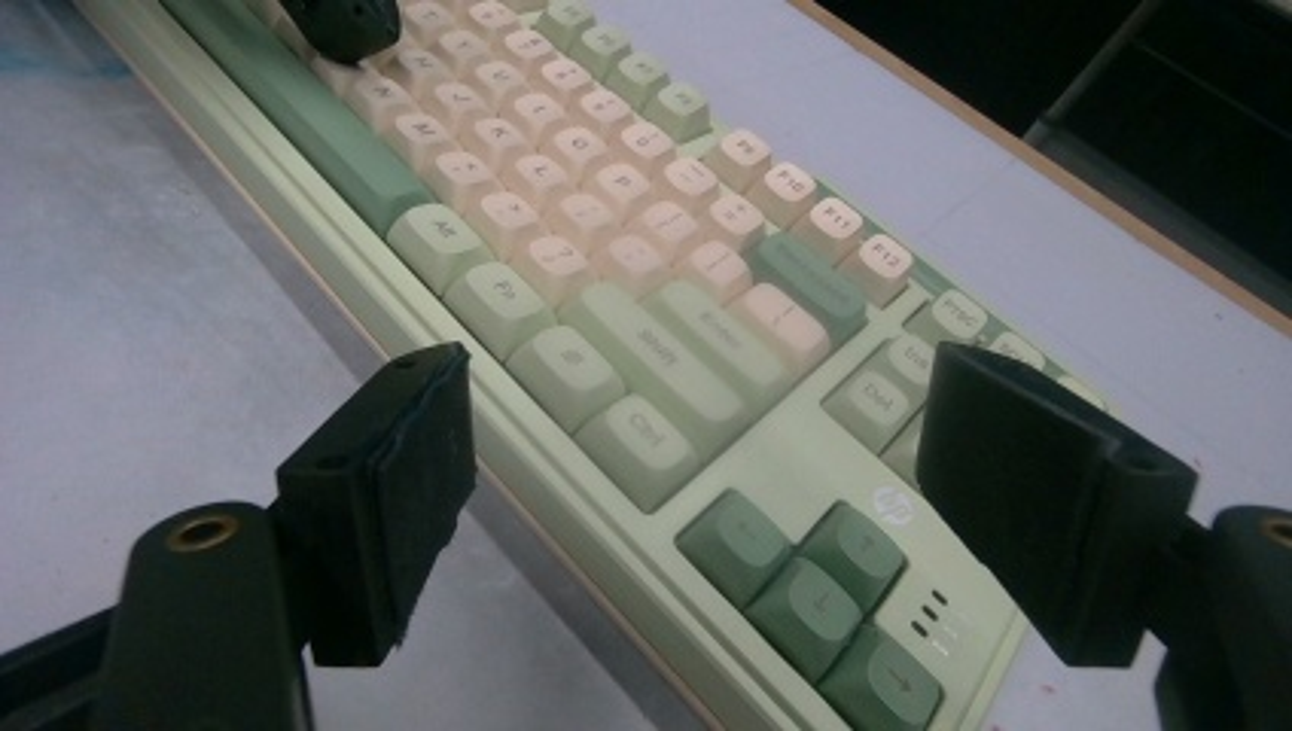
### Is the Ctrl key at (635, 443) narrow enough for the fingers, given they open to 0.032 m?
Yes.

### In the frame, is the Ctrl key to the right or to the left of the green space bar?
Right.

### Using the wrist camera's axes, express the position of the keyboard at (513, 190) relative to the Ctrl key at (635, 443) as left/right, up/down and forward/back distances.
0.03 m left, 0.06 m up and 0.04 m forward.

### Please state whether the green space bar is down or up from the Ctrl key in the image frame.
Up.

